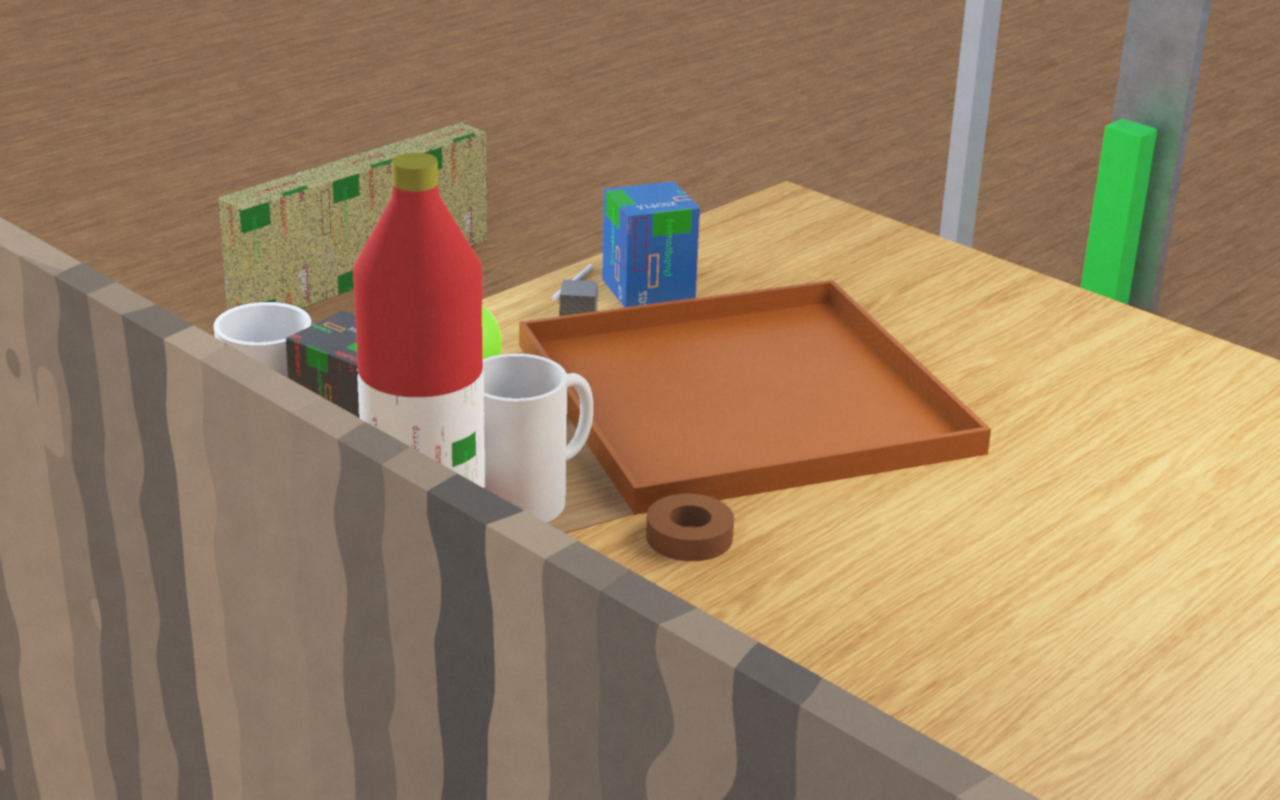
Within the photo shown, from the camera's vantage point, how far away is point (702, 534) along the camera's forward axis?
142.0 centimetres

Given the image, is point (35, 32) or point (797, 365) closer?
point (797, 365)

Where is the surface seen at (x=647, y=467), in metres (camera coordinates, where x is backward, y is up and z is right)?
(-1.536, -0.054, 0.006)

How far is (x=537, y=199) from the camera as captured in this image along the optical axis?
4.123 m

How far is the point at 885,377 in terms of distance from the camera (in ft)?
5.532

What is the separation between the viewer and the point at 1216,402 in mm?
1670

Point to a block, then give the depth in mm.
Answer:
(578, 297), 1747 mm

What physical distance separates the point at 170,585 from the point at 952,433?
0.725 m

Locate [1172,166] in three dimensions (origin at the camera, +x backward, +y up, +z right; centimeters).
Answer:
(-355.3, 43.5, 99.2)

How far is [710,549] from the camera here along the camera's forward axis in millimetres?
1421

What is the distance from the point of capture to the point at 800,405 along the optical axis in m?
1.636

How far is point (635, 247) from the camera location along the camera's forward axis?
1772 millimetres

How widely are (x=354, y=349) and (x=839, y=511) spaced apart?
395 mm

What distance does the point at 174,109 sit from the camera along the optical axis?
4547mm

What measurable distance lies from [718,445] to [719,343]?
0.614ft

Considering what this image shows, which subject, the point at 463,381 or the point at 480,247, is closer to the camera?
the point at 463,381

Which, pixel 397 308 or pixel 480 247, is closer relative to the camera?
pixel 397 308

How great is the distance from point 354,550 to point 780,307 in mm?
951
